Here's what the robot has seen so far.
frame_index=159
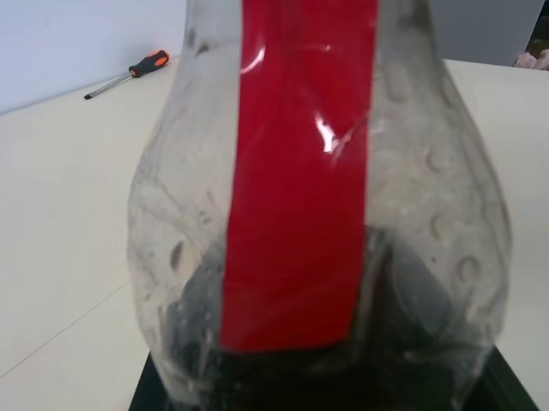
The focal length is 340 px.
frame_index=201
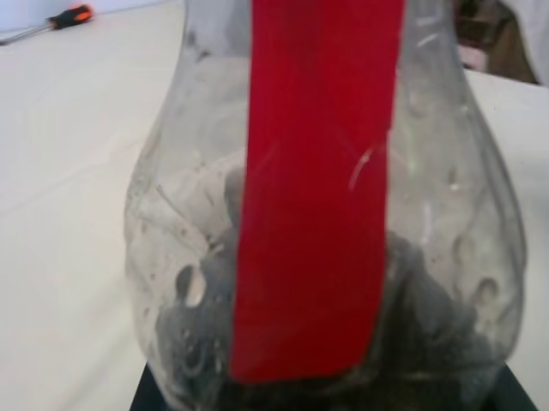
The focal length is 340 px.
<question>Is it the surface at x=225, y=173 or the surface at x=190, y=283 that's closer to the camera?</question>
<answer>surface at x=190, y=283</answer>
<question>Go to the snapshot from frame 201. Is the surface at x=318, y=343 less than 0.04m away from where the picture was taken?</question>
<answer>no</answer>
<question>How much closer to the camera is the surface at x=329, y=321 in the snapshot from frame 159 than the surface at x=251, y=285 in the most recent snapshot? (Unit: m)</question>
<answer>0.028</answer>
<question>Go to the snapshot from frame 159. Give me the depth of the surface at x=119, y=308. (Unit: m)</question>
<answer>0.219</answer>
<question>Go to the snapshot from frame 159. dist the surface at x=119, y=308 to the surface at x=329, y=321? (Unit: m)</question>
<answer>0.190</answer>
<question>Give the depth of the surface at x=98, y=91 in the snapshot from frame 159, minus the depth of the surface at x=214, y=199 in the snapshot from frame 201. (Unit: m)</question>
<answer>0.376</answer>
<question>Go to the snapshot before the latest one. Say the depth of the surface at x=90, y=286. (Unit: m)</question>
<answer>0.235</answer>
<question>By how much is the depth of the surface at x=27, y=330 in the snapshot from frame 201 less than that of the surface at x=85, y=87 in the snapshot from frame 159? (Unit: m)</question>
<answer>0.388</answer>
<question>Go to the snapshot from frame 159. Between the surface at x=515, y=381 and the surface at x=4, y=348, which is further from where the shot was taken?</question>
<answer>surface at x=4, y=348</answer>
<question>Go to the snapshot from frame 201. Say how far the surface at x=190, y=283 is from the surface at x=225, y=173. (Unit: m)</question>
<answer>0.100</answer>
